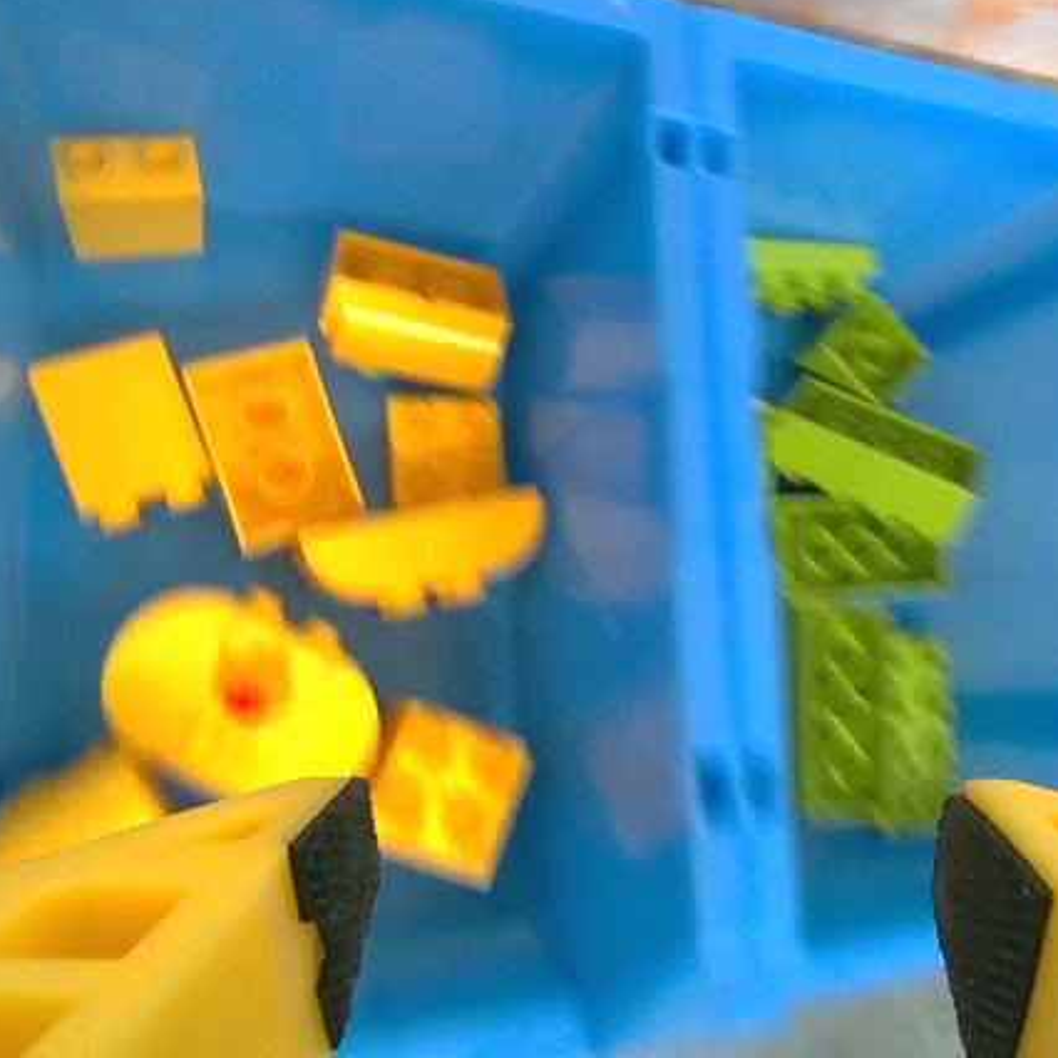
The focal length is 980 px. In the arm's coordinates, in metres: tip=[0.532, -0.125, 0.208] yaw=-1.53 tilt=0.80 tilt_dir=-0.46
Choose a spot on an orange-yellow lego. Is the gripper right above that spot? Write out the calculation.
Orange-yellow lego: at (420, 314)
Where the gripper would land: (370, 750)
Gap right in the image ≈ 0.008 m
Gap up in the image ≈ 0.113 m
Image right, in the arm's axes = (cos(yaw), sin(yaw)) = (cos(-1.53), sin(-1.53)) = (0.041, -0.999)
Image up, in the arm's axes = (-sin(yaw), cos(yaw)) = (0.999, 0.041)
Move = gap right × image right + gap up × image up = 0.008 × (0.041, -0.999) + 0.113 × (0.999, 0.041) = (0.113, -0.003) m
Goal = tip + move = (0.532, -0.125) + (0.113, -0.003) = (0.645, -0.128) m
Length of the move = √(0.113² + (-0.003)²) = 0.113 m
Lined up (within 0.02 m)? 0.113 ≥ 0.02, so no
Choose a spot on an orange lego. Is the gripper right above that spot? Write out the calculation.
Orange lego: at (262, 406)
Where the gripper would land: (370, 750)
Gap right in the image ≈ -0.030 m
Gap up in the image ≈ 0.085 m
Image right, in the arm's axes = (cos(yaw), sin(yaw)) = (cos(-1.53), sin(-1.53)) = (0.041, -0.999)
Image up, in the arm's axes = (-sin(yaw), cos(yaw)) = (0.999, 0.041)
Move = gap right × image right + gap up × image up = -0.030 × (0.041, -0.999) + 0.085 × (0.999, 0.041) = (0.084, 0.033) m
Goal = tip + move = (0.532, -0.125) + (0.084, 0.033) = (0.616, -0.092) m
Length of the move = √(0.084² + 0.033²) = 0.090 m
Lined up (within 0.02 m)? 0.090 ≥ 0.02, so no
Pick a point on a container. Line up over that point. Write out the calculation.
Container: at (587, 137)
Where the gripper would land: (370, 750)
Gap right in the image ≈ 0.038 m
Gap up in the image ≈ 0.149 m
Image right, in the arm's axes = (cos(yaw), sin(yaw)) = (cos(-1.53), sin(-1.53)) = (0.041, -0.999)
Image up, in the arm's axes = (-sin(yaw), cos(yaw)) = (0.999, 0.041)
Move = gap right × image right + gap up × image up = 0.038 × (0.041, -0.999) + 0.149 × (0.999, 0.041) = (0.150, -0.032) m
Goal = tip + move = (0.532, -0.125) + (0.150, -0.032) = (0.682, -0.157) m
Length of the move = √(0.150² + (-0.032)²) = 0.153 m
Already lined up (within 0.02 m)? 0.153 ≥ 0.02, so no
